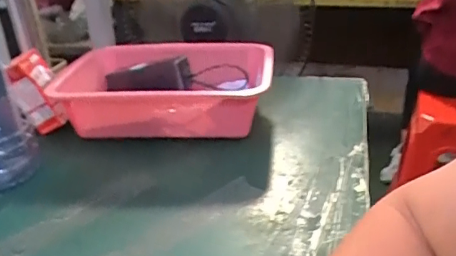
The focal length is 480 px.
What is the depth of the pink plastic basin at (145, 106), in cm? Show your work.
Edges: (43, 89), (266, 89)
Physical size ≈ 33.3 cm
Apparent size = 266 − 43 = 223 px
Distance from the camera = focal length × physical size ÷ apparent size = 480 × 33.3 ÷ 223 = 71.7 cm
